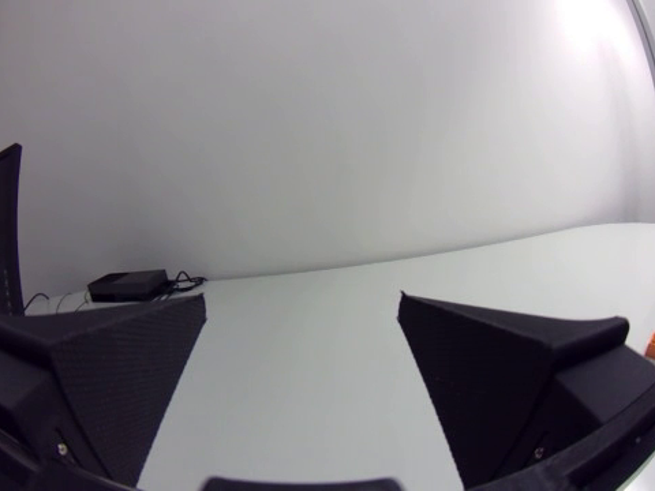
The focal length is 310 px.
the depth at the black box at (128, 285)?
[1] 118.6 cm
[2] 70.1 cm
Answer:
2
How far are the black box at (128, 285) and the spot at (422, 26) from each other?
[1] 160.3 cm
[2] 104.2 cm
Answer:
2
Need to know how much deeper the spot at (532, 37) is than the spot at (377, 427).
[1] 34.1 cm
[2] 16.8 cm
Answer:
1
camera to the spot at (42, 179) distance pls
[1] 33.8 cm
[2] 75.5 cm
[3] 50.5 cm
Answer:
2
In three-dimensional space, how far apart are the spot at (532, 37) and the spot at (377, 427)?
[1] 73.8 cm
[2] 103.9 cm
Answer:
2
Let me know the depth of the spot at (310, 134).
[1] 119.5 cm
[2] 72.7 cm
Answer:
2
